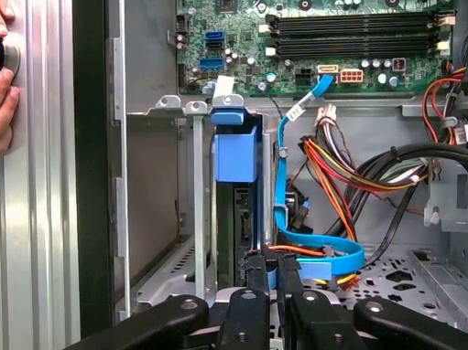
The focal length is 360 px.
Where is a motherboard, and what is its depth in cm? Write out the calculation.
Position in the image: (287, 3)
Edges: (178, 3), (454, 3)
Size in the image = 454 - 178 = 276 px
True size ≈ 24.7 cm
Depth = focal length × true size / size in the image = 360 × 24.7 / 276 = 32.2 cm
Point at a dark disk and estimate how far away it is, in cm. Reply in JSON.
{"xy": [305, 5], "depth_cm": 32.7}
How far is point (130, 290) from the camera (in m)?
0.218
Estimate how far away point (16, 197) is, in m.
0.403
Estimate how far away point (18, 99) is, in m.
0.398
